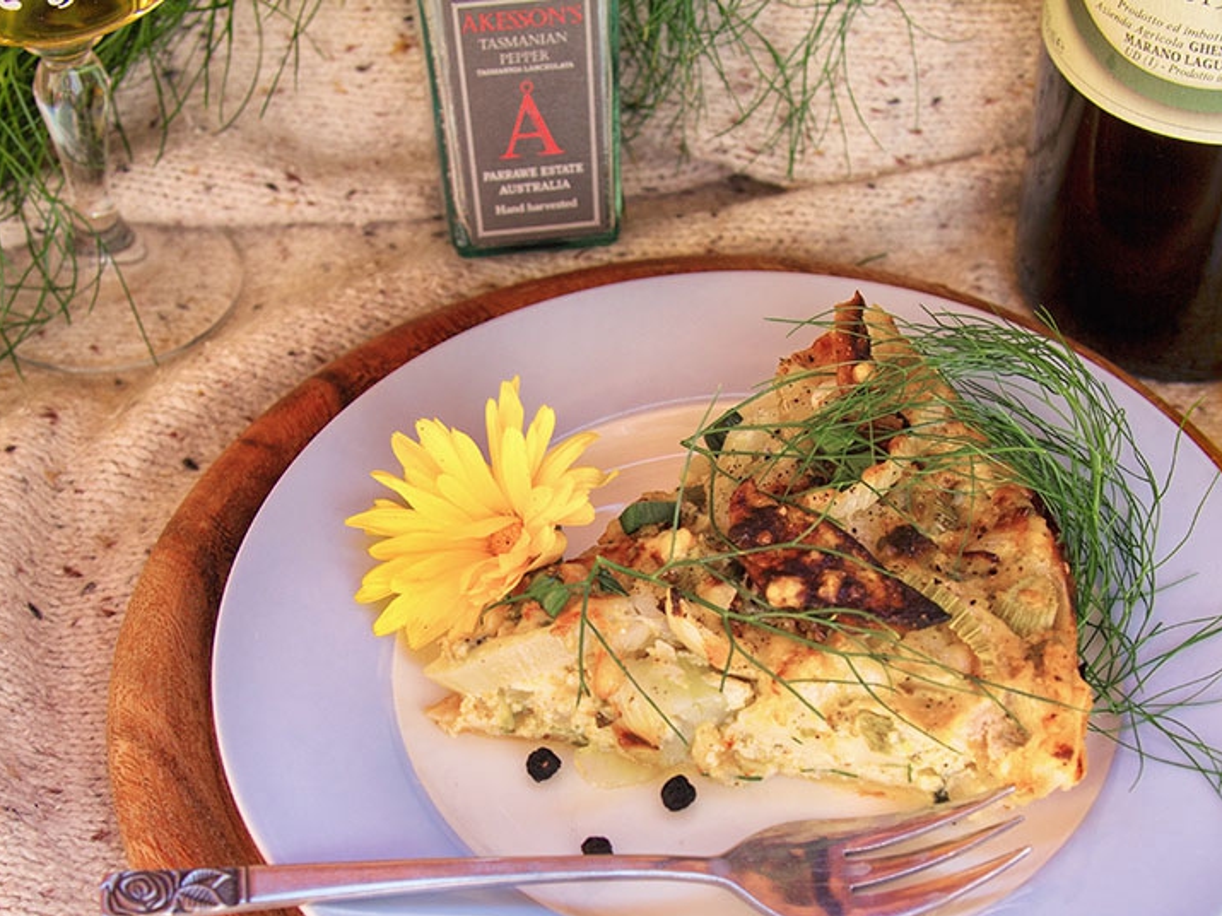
The longest side of the silver fork is approximately 19 centimeters.
The direct distance between the yellow flower @ (470, 518) and the decorated fork handle @ (356, 884) works out to 9 centimeters.
Physically, the yellow flower @ (470, 518) is about 6 centimeters in length.
In terms of distance to the camera, between the wine glass stem and the green herb sprig @ (1050, 465) the larger belongs to the wine glass stem.
In the real world, the longest dimension of the decorated fork handle is about 12 centimeters.
